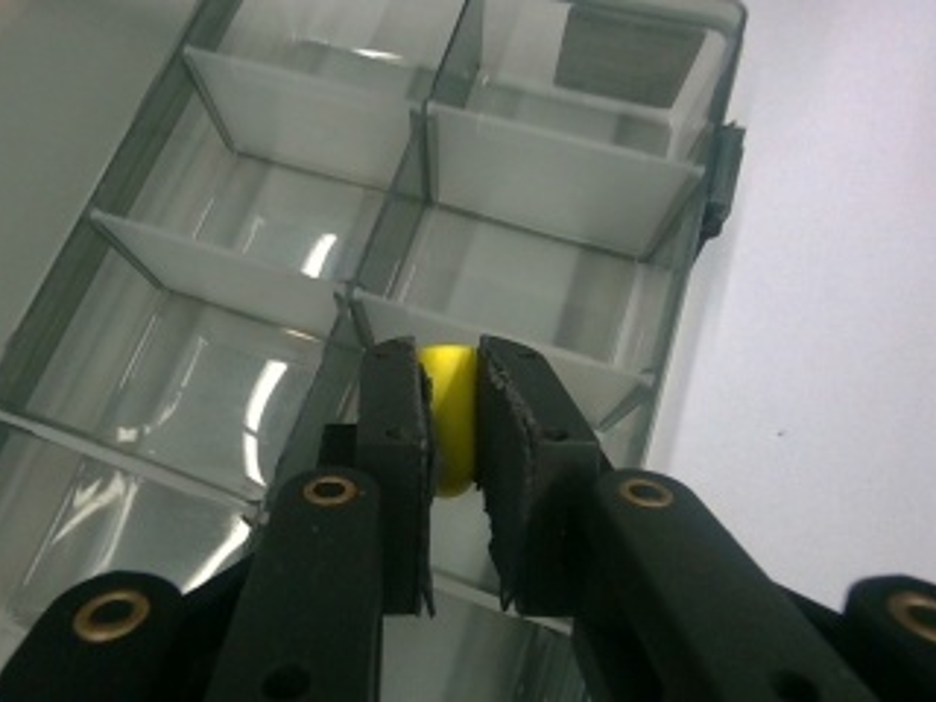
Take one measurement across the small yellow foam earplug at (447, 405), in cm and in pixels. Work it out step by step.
Physical size: about 2.1 cm
Edge pixels: (447, 346), (447, 495)
Size in the image = 495 - 346 = 149 px
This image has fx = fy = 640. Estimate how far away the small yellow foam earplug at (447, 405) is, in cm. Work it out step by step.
Distance from the camera = focal length * physical size / size in the image = 640 * 2.1 / 149 = 9.0 cm
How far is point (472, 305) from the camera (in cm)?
17.0
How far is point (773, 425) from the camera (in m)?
0.155
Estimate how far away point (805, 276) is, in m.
0.167
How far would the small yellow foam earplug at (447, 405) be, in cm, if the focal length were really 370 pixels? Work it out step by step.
Distance from the camera = focal length * physical size / size in the image = 370 * 2.1 / 149 = 5.2 cm
